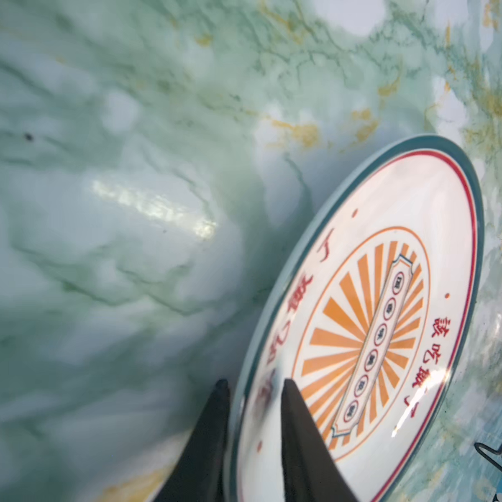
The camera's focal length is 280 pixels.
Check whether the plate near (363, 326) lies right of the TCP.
yes

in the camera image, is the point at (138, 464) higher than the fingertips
No.

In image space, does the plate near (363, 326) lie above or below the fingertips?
In the shot, the plate near (363, 326) is above the fingertips.

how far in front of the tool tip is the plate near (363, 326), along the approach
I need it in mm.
Something like 38 mm.

